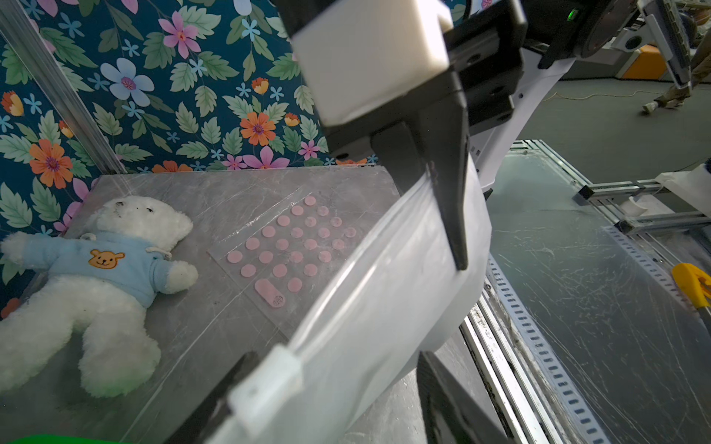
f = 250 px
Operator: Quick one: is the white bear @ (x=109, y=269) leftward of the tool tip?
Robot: Yes
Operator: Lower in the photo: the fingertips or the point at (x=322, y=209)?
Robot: The fingertips
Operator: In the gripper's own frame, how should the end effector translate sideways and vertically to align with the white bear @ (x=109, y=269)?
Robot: 13.0 inches to the left / 4.9 inches down
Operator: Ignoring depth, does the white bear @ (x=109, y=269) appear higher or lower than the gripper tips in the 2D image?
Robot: Higher
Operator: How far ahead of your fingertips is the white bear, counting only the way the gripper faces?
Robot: Around 8.8 inches
